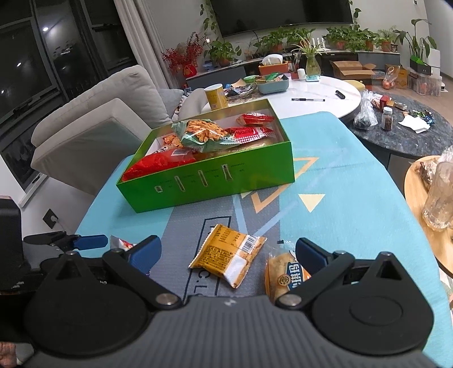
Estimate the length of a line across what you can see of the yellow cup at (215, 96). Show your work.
Physical span ≈ 7.8 cm
Edges: (207, 99), (224, 94)
Span in pixels = √((224 − 207)² + (99 − 94)²) = 18 px
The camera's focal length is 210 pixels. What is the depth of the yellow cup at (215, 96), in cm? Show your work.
Depth = focal length × physical span / span in pixels = 210 × 7.8 / 18 = 91.0 cm
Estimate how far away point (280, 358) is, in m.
0.033
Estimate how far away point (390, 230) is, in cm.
19.4
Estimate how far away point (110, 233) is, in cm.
32.9
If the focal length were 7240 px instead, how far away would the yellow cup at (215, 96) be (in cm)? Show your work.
Depth = focal length × physical span / span in pixels = 7240 × 7.8 / 18 = 3137.3 cm
